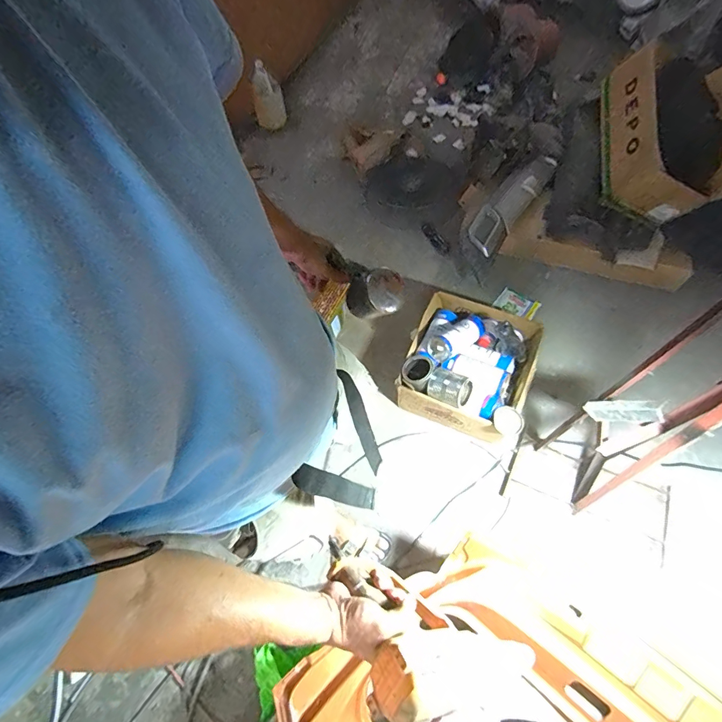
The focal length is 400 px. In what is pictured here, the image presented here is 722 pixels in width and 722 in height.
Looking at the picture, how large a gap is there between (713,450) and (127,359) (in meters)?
1.715

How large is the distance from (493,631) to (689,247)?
55.64 inches

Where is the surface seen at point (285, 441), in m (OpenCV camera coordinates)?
(-0.067, 0.072, 0.355)

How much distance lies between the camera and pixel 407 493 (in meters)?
1.307

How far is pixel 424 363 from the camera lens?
1238 millimetres

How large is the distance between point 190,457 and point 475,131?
2013 millimetres

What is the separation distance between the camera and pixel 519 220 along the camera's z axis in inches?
63.30

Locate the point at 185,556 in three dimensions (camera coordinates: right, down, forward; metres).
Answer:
(-0.163, 0.182, 0.372)

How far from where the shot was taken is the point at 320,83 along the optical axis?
2.187 m

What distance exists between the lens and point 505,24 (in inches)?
78.71

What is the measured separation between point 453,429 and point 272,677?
0.852 metres

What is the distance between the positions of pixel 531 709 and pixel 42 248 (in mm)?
1202

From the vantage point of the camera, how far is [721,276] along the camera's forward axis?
137.4cm

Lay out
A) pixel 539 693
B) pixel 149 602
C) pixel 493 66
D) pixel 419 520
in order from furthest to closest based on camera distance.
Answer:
pixel 493 66 → pixel 419 520 → pixel 539 693 → pixel 149 602

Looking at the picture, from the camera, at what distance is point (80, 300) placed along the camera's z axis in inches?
7.22

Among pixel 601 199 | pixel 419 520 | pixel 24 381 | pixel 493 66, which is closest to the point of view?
pixel 24 381

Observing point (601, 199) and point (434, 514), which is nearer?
point (434, 514)

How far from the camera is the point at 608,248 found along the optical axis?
1.460 meters

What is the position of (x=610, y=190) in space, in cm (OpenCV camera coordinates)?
(90.5, -61.8, 145.4)

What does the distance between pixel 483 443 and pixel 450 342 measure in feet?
1.227

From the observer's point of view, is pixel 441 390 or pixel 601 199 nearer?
pixel 441 390

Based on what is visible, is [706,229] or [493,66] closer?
[706,229]

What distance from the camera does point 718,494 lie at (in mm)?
1307
